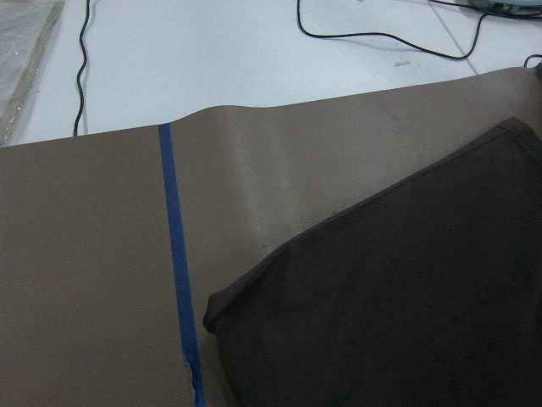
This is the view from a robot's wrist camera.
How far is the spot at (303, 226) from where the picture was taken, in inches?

Maybe 11.9 in.

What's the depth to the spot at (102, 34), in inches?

22.1 in from the camera.

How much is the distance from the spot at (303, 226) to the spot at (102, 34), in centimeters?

That's roughly 45.2 cm.

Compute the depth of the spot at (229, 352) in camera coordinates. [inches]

Close to 9.9 in.

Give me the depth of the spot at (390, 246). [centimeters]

That's 29.5 cm.

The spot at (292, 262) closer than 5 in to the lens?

no

